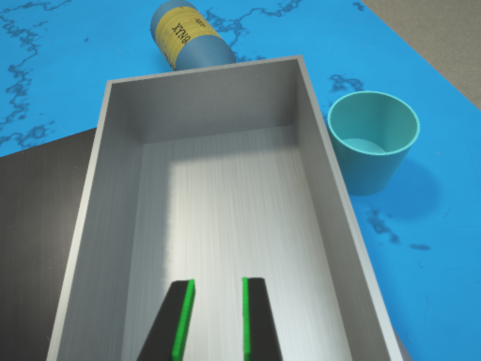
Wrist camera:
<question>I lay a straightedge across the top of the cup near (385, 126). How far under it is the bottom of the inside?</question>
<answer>0.041m</answer>
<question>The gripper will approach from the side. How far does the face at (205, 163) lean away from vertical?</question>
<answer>90 deg</answer>
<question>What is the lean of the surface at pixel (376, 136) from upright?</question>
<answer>3 deg</answer>
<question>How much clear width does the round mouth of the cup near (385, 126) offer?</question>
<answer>0.049m</answer>
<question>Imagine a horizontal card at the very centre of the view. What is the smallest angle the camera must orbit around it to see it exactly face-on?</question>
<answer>34 deg</answer>
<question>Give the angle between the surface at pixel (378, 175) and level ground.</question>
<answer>87 deg</answer>
